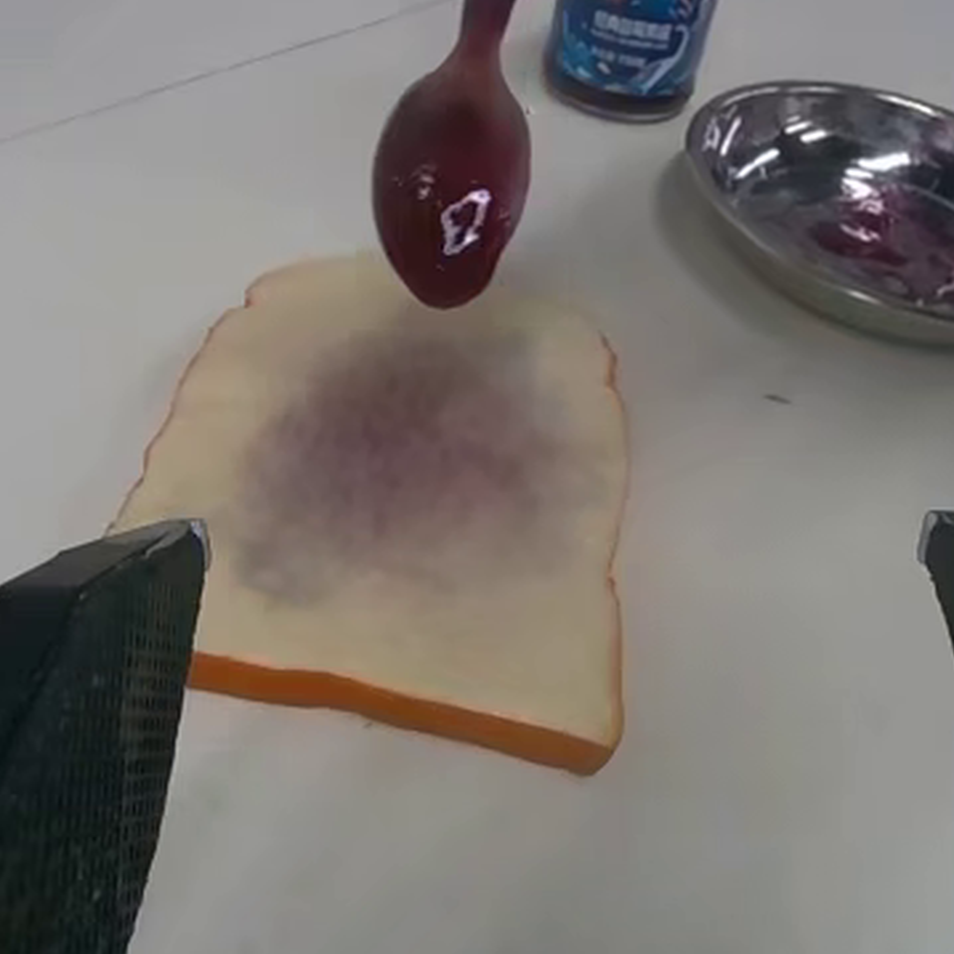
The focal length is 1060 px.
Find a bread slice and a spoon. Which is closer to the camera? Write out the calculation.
Bread slice: at (405, 469), depth ≈ 23.3 cm
Spoon: at (450, 168), depth ≈ 18.5 cm
Compare the depths: 18.5 < 23.3
Answer: spoon
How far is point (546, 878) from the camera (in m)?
0.186
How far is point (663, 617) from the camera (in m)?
0.229
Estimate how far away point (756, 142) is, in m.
0.365
